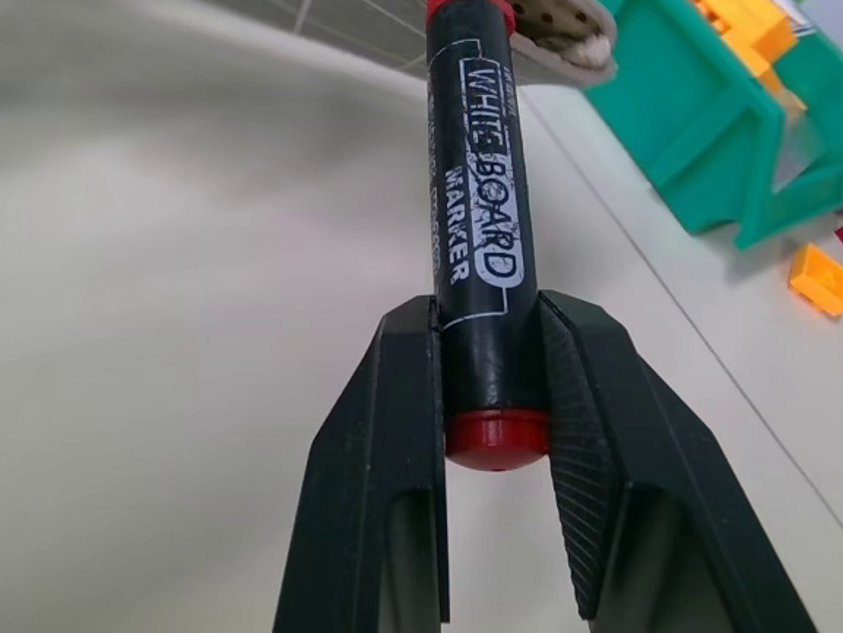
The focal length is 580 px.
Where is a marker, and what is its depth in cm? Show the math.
Location: (471, 209)
Edges: (431, 204), (527, 196)
Size in the image = sqrt((527 - 431)^2 + (204 - 196)^2) = 96 px
Real size: about 1.7 cm
Depth = focal length * real size / size in the image = 580 * 1.7 / 96 = 10.3 cm
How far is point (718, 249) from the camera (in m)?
0.319
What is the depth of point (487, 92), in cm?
10.8
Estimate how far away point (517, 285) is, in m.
0.089
